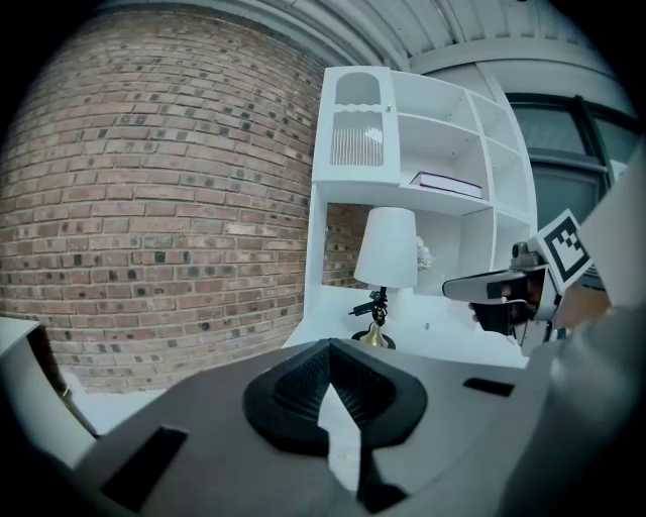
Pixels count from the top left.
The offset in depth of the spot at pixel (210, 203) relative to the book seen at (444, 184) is 6.8 cm.
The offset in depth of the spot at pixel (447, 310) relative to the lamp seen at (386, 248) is 33.2 cm.
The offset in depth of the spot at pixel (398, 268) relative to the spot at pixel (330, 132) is -15.5 cm.
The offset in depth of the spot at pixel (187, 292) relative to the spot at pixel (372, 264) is 13.6 cm.
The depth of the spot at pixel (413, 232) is 30.9 cm.
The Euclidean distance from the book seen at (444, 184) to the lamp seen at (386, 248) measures 37.8 cm.
